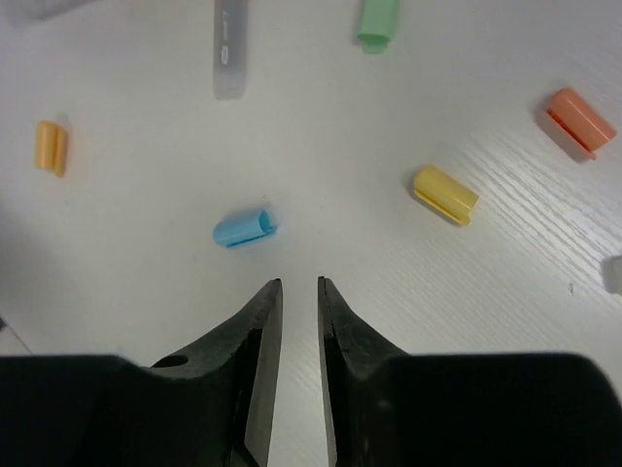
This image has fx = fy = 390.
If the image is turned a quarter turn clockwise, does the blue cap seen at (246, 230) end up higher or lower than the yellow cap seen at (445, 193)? higher
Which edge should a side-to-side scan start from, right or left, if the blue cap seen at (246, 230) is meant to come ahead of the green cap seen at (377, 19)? left
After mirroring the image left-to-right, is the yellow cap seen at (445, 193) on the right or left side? left
